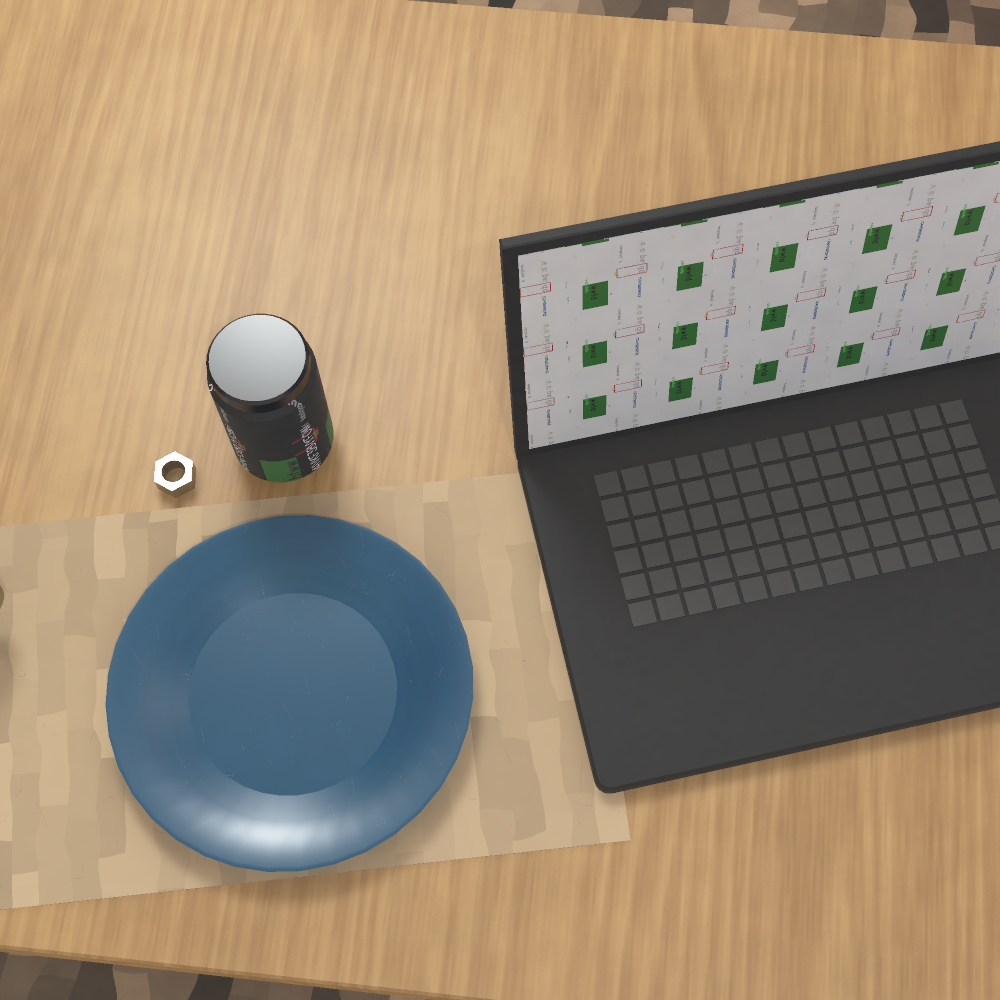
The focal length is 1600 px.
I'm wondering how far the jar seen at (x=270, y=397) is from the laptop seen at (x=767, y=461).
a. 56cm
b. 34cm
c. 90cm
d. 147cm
b.
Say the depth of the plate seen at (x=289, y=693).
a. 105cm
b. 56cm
a.
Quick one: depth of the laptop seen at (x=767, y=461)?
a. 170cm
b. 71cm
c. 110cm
c.
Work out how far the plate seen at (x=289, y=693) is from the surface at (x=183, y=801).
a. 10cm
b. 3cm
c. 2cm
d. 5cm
a.
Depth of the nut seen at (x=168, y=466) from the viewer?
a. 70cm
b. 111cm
b.
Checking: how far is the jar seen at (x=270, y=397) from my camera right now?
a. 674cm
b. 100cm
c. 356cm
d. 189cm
b.
